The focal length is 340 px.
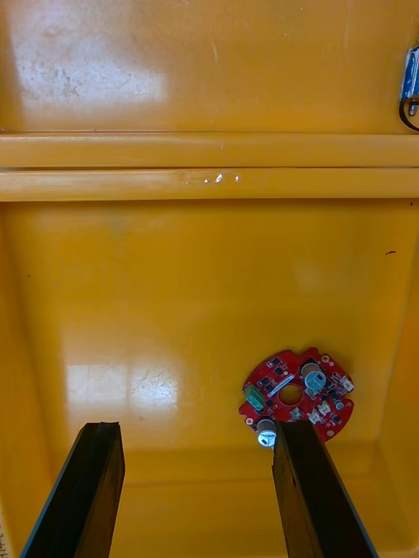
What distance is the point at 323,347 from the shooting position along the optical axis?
27.9cm

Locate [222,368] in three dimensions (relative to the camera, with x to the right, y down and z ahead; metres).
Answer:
(0.017, 0.081, 0.282)

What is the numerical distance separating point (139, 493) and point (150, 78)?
13.44 inches

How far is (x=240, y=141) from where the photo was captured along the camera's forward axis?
0.168 m

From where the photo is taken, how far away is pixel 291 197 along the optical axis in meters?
0.179

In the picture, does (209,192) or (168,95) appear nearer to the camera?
(209,192)

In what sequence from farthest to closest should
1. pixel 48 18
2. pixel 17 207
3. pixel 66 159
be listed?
pixel 17 207
pixel 48 18
pixel 66 159

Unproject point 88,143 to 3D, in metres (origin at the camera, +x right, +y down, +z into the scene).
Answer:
(-0.055, -0.062, 0.167)

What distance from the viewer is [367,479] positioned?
31.8 centimetres

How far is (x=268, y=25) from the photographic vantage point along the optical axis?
0.207m

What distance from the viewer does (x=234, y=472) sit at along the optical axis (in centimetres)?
31.9

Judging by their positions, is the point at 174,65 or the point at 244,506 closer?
the point at 174,65

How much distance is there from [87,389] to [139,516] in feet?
0.403

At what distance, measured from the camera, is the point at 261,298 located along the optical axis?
26.3 centimetres

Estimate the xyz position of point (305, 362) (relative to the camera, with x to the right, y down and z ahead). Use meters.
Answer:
(0.085, 0.074, 0.277)

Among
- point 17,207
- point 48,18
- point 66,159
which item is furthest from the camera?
point 17,207

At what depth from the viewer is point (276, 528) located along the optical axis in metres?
0.290

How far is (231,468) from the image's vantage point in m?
0.318

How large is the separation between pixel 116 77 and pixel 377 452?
14.82 inches

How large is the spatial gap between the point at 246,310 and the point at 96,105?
0.178 metres

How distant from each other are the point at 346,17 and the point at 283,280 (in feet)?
0.566

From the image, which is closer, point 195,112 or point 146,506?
point 195,112

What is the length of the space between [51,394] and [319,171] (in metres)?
0.267
